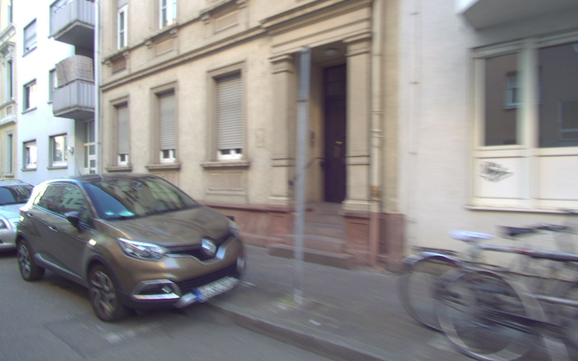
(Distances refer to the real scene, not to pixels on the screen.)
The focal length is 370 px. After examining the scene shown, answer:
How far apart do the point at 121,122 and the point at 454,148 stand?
9.95 metres

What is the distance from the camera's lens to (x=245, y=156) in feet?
25.3

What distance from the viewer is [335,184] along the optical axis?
7628 mm

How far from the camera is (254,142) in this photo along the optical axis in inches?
298

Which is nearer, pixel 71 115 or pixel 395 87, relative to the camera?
pixel 395 87

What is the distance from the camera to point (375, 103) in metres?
5.79

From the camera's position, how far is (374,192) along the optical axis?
5.74m

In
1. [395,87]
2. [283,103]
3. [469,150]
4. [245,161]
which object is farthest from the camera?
[245,161]

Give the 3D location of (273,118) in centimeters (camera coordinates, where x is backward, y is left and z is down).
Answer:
(-715, 29, -116)

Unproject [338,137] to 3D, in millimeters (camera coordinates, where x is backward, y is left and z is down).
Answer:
(-7601, -996, -866)

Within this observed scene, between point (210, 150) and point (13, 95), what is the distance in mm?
16130

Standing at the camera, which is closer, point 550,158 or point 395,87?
point 550,158

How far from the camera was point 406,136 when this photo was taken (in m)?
5.59

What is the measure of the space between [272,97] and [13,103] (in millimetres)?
17850

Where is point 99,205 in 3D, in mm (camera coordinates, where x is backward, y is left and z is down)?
(-4410, 2287, 290)

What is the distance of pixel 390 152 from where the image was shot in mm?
5763

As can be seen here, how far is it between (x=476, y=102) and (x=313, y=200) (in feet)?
11.9

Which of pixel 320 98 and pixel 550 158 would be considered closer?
pixel 550 158

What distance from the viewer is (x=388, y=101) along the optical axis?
578cm

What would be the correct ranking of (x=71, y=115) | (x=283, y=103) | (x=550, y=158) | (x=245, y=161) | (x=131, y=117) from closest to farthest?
(x=550, y=158)
(x=283, y=103)
(x=245, y=161)
(x=131, y=117)
(x=71, y=115)

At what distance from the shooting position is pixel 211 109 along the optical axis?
8501 millimetres

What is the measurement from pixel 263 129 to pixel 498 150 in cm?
413

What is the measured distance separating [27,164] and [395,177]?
18387mm
